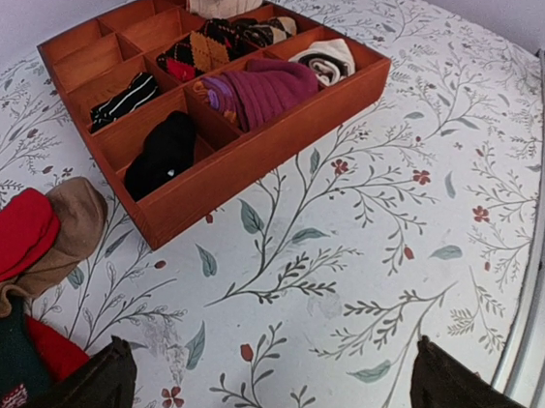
[INFO] nearer item, the spot at pixel [46, 196] vs the red socks at pixel [2, 250]: The red socks at pixel [2, 250]
[INFO] the spot at pixel [103, 203] distance from lens: 9in
[INFO] the spot at pixel [334, 192] depth estimate: 10in
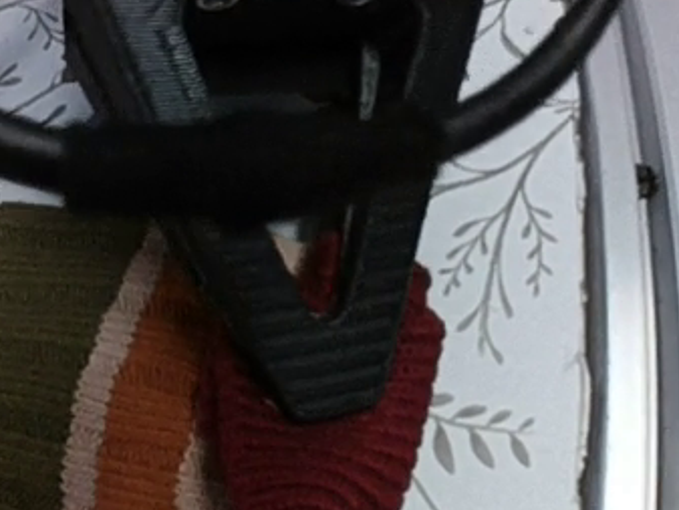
[INFO] nearer item, the spot at pixel [569, 190] vs the bunched maroon cuff at pixel [327, 442]: The bunched maroon cuff at pixel [327, 442]
[INFO] the spot at pixel [637, 454] distance from lens: 5in
[INFO] the spot at pixel [176, 317] depth estimate: 4in
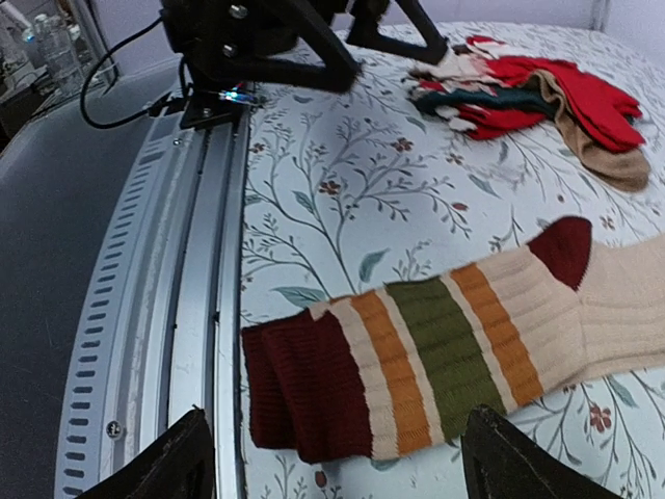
[INFO] nearer item, the spot at pixel [121, 94] vs the spot at pixel [627, 278]: The spot at pixel [627, 278]
[INFO] the slotted metal rail at pixel [197, 270] distance from lens: 9in
[INFO] the spot at pixel [411, 202] depth estimate: 10in
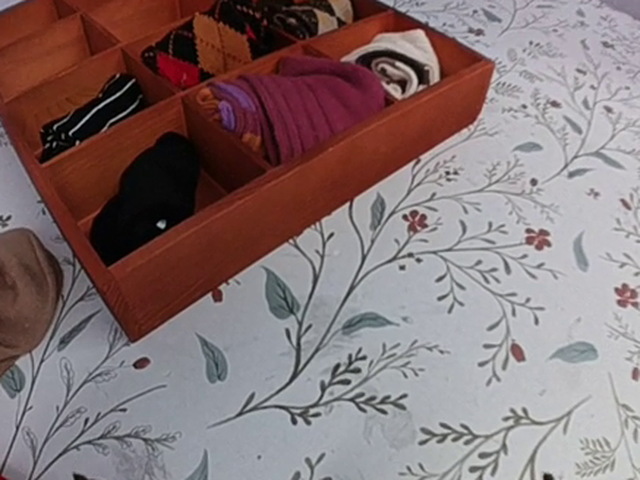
[INFO] nearer item, the spot at pixel [476, 106] vs the spot at pixel [113, 226]: The spot at pixel [113, 226]
[INFO] the spot at pixel [277, 394] distance from lens: 8in
[INFO] the spot at pixel [582, 136] depth estimate: 13in
